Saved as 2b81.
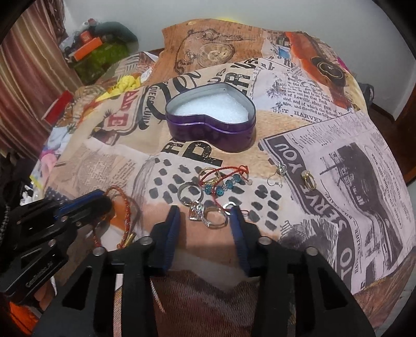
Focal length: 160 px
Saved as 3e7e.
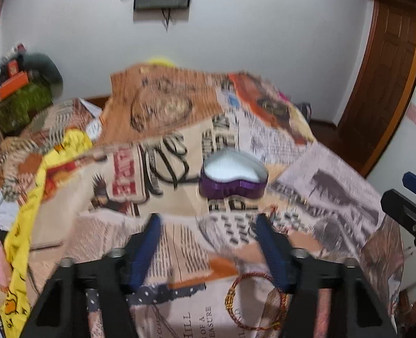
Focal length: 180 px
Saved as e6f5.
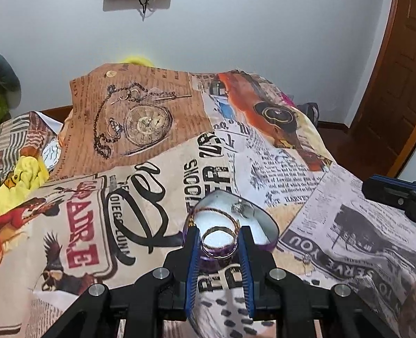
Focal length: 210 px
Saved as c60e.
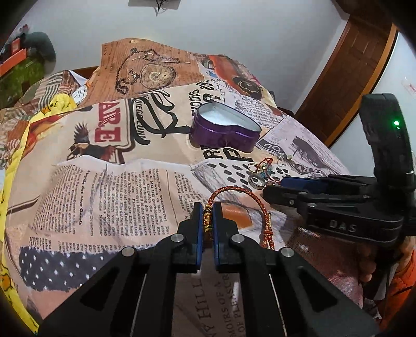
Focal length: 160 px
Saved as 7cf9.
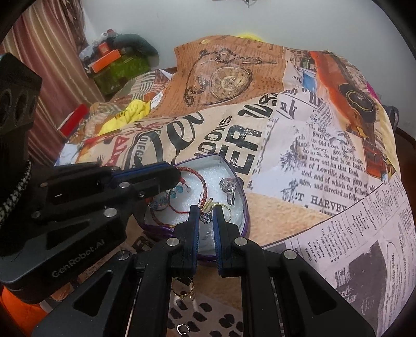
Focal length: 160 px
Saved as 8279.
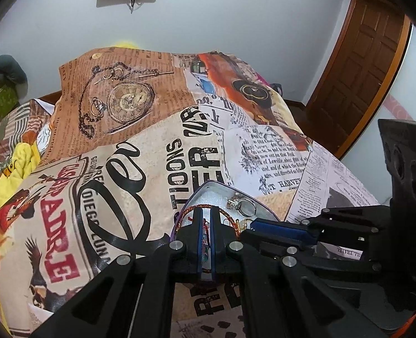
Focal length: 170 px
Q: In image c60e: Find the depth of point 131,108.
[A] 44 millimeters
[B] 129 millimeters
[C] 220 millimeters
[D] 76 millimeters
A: C
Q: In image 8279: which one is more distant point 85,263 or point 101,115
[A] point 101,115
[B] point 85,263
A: A
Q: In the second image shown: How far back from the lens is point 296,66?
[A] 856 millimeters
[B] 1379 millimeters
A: B
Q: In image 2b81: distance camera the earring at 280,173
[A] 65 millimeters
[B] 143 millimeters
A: B
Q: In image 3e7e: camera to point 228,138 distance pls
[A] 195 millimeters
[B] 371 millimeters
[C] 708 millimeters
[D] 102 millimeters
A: B
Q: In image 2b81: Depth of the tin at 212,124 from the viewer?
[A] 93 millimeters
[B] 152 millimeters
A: B
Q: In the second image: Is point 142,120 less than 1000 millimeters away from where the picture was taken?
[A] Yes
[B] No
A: A
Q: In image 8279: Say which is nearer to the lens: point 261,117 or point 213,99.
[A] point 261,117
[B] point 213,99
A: B
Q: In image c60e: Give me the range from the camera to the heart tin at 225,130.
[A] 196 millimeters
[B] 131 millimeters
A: A
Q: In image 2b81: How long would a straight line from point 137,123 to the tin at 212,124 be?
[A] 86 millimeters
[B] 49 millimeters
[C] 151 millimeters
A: C
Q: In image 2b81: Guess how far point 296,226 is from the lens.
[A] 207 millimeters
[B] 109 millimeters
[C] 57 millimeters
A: B
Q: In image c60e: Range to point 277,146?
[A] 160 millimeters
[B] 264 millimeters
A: B
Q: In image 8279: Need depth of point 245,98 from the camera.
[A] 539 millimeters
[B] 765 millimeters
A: A
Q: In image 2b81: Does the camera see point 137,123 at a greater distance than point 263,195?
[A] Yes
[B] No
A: A
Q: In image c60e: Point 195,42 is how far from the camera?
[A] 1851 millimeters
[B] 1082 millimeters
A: B
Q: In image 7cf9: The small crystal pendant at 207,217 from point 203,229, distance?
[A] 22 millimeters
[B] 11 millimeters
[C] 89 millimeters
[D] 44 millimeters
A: B
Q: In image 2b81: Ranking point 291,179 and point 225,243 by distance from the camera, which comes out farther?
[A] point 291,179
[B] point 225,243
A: A
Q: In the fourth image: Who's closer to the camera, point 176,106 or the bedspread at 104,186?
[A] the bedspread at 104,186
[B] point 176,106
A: A
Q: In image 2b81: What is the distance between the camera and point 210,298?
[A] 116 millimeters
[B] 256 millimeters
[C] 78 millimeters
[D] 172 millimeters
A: C
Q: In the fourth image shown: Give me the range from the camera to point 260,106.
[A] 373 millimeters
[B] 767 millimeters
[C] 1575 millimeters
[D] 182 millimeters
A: A
